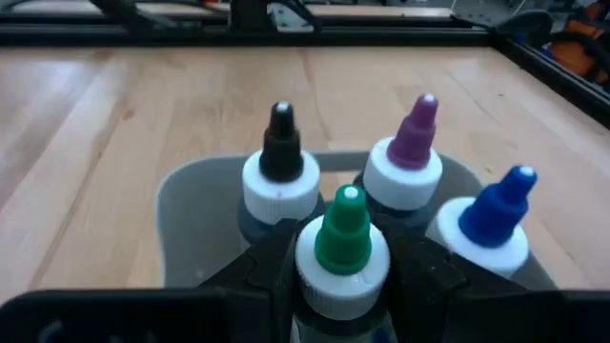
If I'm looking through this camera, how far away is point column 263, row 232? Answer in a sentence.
Point column 263, row 232 has a depth from the camera of 10.8 centimeters.
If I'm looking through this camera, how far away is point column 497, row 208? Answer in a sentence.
Point column 497, row 208 has a depth from the camera of 8.2 centimeters.
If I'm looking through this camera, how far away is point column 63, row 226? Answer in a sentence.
Point column 63, row 226 has a depth from the camera of 20.0 centimeters.
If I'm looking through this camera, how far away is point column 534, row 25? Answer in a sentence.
Point column 534, row 25 has a depth from the camera of 45.6 centimeters.
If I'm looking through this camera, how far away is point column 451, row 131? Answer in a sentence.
Point column 451, row 131 has a depth from the camera of 30.1 centimeters.
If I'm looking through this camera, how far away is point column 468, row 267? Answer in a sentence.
Point column 468, row 267 has a depth from the camera of 6.6 centimeters.
